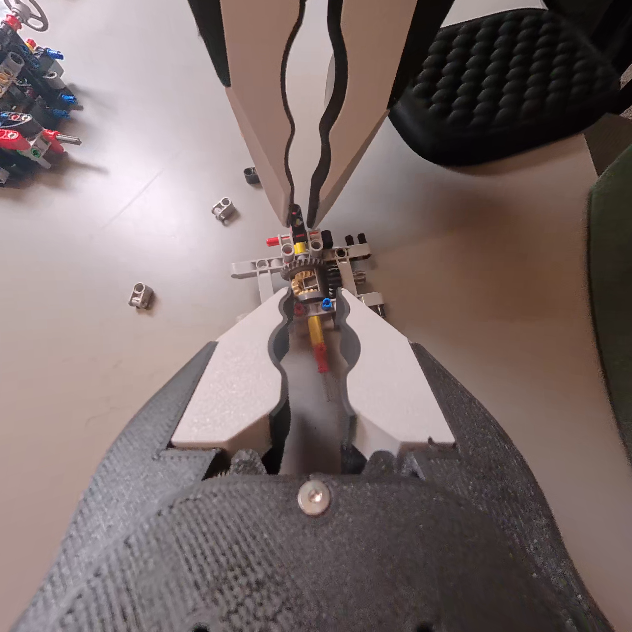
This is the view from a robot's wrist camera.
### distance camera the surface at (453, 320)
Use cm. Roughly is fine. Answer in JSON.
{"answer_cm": 17}

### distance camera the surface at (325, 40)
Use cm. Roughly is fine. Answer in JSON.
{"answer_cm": 24}

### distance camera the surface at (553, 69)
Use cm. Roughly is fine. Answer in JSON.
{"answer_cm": 21}

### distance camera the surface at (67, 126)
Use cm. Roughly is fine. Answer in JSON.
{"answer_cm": 21}

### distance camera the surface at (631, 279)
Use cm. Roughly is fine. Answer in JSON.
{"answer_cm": 16}

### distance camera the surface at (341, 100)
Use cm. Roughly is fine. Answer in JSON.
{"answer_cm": 11}

